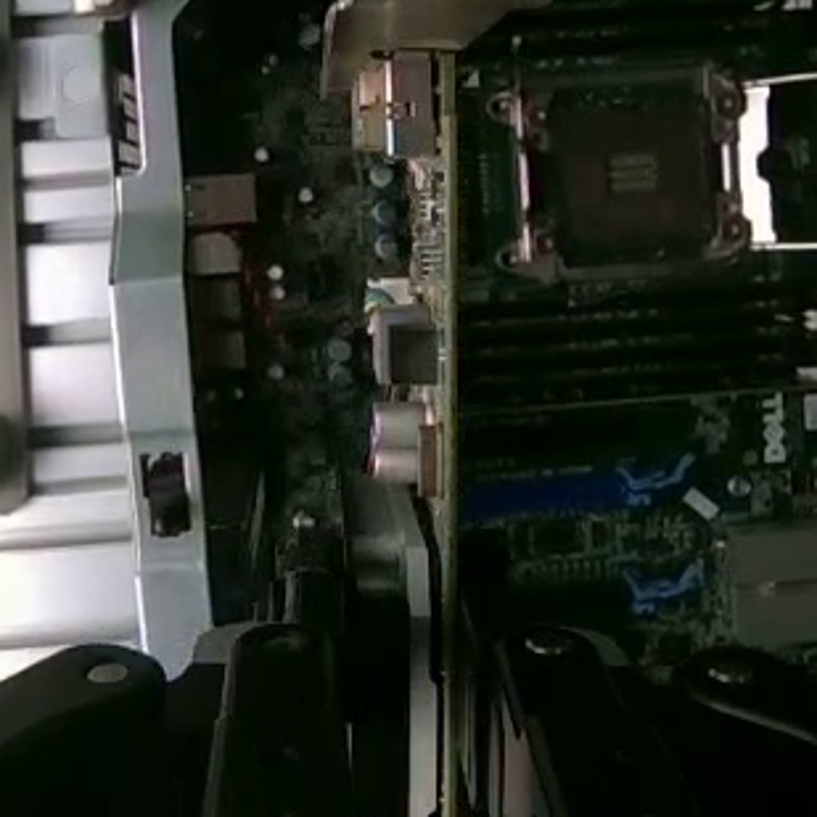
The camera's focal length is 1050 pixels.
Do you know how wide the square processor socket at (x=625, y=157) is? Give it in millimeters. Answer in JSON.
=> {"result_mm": 81}
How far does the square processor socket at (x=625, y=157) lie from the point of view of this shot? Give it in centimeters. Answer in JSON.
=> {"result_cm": 38.3}
